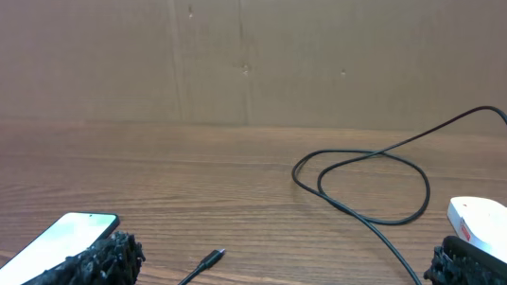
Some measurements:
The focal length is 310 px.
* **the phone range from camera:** 37.0 cm
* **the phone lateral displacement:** 25.7 cm to the left
